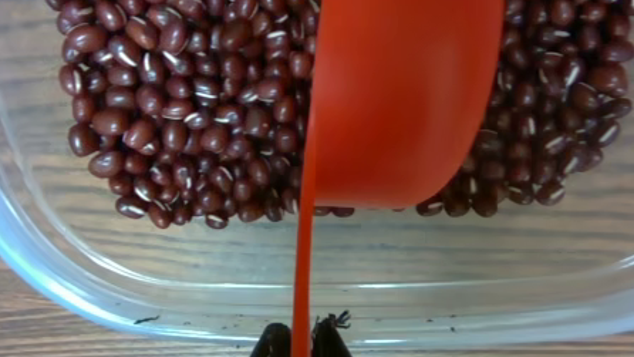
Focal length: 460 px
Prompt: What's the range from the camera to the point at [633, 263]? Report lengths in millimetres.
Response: Approx. 170 mm.

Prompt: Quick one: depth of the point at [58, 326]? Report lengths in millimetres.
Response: Approx. 201 mm.

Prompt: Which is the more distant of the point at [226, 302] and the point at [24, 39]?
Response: The point at [226, 302].

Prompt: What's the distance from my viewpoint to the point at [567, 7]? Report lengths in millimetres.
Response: Approx. 111 mm.

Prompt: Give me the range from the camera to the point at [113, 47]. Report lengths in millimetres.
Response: Approx. 110 mm.

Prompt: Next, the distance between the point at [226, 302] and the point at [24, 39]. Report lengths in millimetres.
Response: Approx. 120 mm.

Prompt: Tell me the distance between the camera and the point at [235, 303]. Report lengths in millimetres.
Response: Approx. 189 mm.

